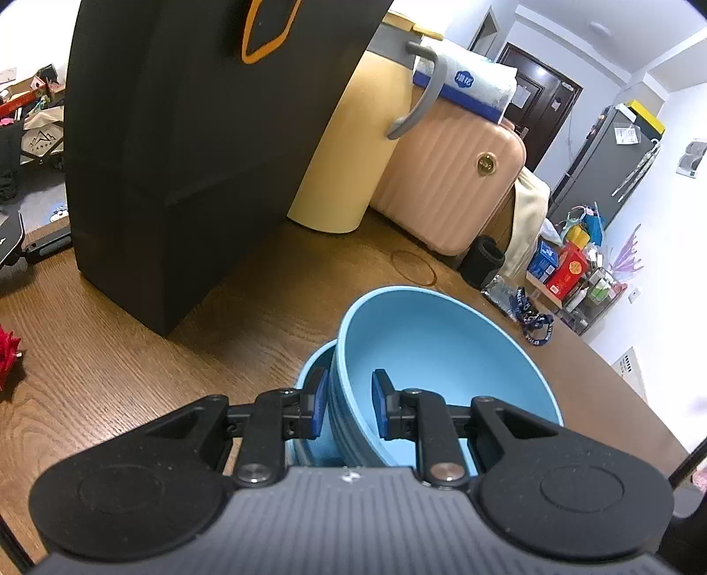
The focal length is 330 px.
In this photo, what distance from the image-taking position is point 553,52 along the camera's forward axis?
9.806ft

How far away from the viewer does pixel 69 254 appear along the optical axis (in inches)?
10.44

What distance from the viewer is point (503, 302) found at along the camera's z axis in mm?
533

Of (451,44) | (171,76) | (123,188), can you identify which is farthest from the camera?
(451,44)

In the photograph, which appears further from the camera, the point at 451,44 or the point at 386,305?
the point at 451,44

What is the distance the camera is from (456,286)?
1.696ft

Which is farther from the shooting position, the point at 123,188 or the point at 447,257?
the point at 447,257

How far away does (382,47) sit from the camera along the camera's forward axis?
1.046 ft

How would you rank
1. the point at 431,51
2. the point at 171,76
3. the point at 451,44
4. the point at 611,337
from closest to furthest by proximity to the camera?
1. the point at 171,76
2. the point at 431,51
3. the point at 451,44
4. the point at 611,337

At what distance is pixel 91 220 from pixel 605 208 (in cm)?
336.3

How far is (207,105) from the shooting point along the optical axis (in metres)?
0.16

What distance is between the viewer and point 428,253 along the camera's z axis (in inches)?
22.11

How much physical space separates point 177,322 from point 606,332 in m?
2.15

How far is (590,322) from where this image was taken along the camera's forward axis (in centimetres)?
182.7

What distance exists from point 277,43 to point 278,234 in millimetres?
285

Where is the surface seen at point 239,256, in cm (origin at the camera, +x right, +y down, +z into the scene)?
(-12.7, -4.4, 35.6)

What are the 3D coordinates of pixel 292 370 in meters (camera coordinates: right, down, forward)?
(-0.056, 0.068, 0.295)

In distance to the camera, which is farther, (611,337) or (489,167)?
(611,337)

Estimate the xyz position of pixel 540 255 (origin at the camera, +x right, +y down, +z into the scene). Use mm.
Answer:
(1142, -248, 1777)

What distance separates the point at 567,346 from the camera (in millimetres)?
547

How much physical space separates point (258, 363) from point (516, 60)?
5.12 m

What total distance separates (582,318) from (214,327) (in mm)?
2310

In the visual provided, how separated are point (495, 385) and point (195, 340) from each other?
0.25 m
